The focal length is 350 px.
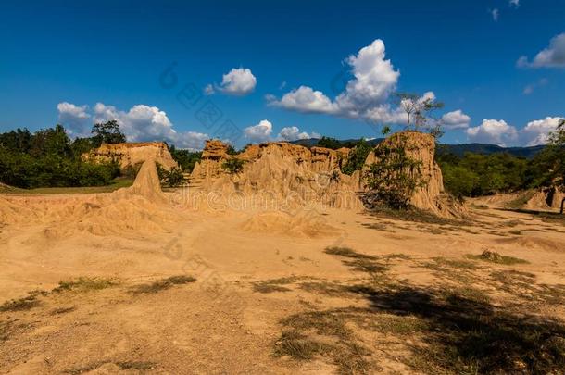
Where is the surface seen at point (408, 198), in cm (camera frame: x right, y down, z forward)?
(1120, 98, 3080)

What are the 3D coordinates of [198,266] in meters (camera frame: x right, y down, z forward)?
(-3.26, 3.06, 13.50)

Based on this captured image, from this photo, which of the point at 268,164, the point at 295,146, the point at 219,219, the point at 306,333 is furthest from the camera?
the point at 295,146

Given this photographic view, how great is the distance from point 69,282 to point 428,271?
41.2ft

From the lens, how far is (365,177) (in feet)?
115

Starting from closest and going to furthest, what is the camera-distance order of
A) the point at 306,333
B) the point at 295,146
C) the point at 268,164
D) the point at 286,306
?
the point at 306,333, the point at 286,306, the point at 268,164, the point at 295,146

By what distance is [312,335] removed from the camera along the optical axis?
24.5 feet

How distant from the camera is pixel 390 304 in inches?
384

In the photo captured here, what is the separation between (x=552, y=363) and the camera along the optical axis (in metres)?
5.86

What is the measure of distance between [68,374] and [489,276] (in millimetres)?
13130

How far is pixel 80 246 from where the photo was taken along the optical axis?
1552cm

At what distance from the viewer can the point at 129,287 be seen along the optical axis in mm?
11000

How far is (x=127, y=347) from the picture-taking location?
7.11m

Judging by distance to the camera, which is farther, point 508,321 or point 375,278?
point 375,278

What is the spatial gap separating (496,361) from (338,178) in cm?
3249

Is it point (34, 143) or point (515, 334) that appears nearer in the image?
point (515, 334)

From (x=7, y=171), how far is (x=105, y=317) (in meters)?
35.7

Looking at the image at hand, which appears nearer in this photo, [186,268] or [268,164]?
[186,268]

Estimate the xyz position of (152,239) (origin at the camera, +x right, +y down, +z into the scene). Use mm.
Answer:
(-6482, 2584, 17312)

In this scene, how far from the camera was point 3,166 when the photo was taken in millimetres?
35031

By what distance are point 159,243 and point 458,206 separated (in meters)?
25.4

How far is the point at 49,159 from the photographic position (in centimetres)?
3856

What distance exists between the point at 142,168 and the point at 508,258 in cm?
2355
